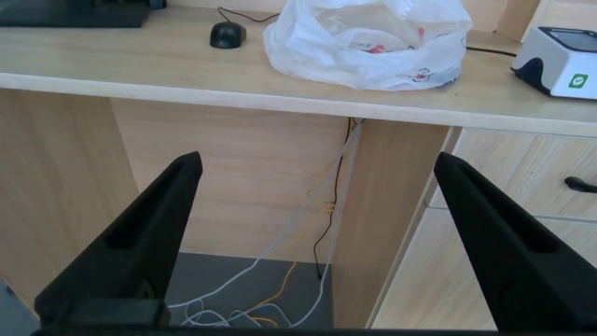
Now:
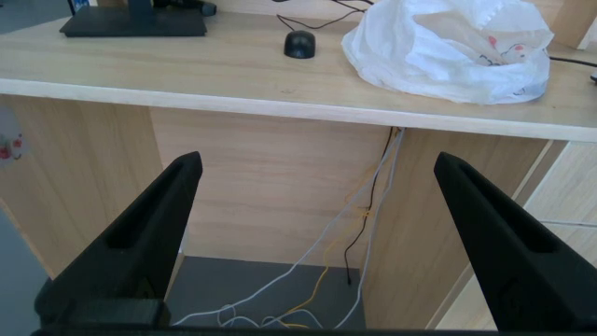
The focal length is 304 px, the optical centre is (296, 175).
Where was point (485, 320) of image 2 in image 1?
[420, 313]
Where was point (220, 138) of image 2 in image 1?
[182, 132]
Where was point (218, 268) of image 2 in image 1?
[189, 261]
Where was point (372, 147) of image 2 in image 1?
[332, 141]
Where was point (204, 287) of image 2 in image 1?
[174, 280]
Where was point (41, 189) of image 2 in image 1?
out of view
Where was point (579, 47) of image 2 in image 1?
[521, 40]
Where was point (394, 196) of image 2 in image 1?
[353, 190]
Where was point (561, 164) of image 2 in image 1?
[460, 151]
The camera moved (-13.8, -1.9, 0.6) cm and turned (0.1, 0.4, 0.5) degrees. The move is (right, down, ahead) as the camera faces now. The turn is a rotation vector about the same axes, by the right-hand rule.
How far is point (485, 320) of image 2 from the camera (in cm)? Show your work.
Match in image 1: (420, 313)
Lens distortion: small
With the camera's turn undone = (420, 313) rotated by (-0.1, -0.4, -0.5) degrees = (419, 312)
Disparity in x = 419 - 485 = -66 px
Pixels from centre = 419 - 296 = 123 px
Depth = (focal length × move right - pixels from centre × move ahead) / disparity = (304 × (-13.8) - 123 × 0.6) / (-66) = (-4195.2 - 73.8) / (-66) = -4269 / (-66) = 64.7 cm
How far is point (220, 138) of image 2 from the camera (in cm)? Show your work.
Match in image 1: (182, 132)
Lens distortion: small
With the camera's turn undone = (182, 132) rotated by (-0.1, -0.4, -0.5) degrees = (179, 133)
Disparity in x = 179 - 220 = -41 px
Pixels from centre = 179 - 296 = -117 px
Depth = (focal length × move right - pixels from centre × move ahead) / disparity = (304 × (-13.8) - (-117) × 0.6) / (-41) = (-4195.2 - (-70.2)) / (-41) = -4125 / (-41) = 100.6 cm
